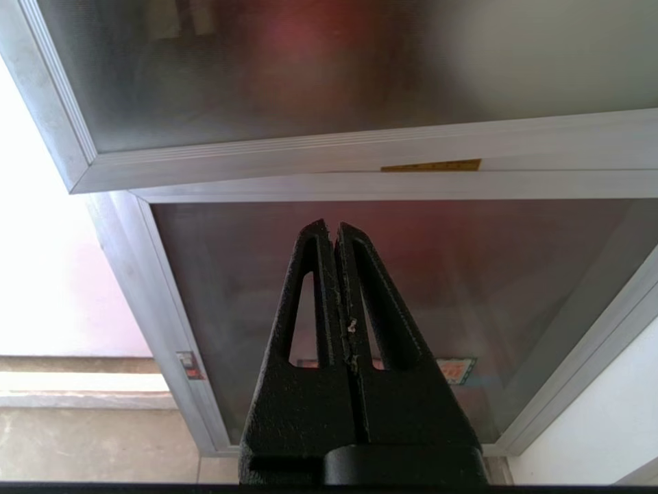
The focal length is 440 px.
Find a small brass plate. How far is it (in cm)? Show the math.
Pixel: (431, 165)
Edges: (385, 172), (480, 164)
Span in the image = sqrt((480 - 385)^2 + (172 - 164)^2) = 95 px
Real span: about 8.8 cm
Depth = focal length * real span / span in the image = 440 * 8.8 / 95 = 40.8 cm
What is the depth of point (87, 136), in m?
0.404
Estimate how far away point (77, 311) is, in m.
0.991
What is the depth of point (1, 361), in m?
1.145
